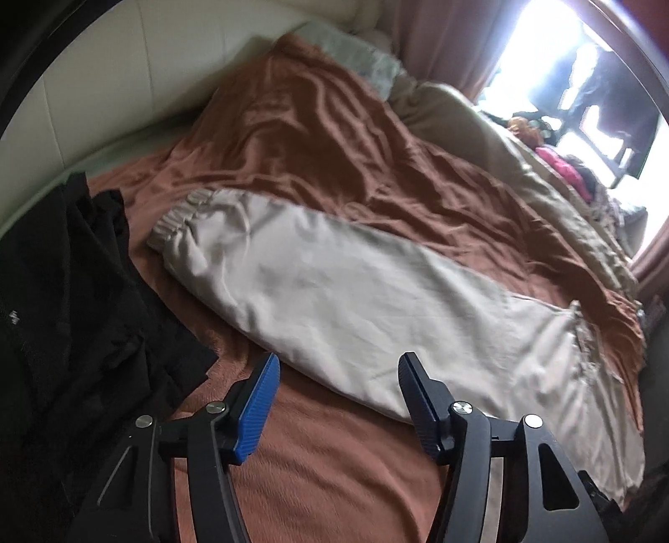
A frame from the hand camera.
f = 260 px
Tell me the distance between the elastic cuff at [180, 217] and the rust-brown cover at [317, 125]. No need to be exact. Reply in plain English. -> Close to 0.29 metres.
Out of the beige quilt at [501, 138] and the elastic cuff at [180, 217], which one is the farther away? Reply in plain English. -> It would be the beige quilt.
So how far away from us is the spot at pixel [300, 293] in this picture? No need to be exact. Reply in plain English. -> Approximately 0.26 metres.
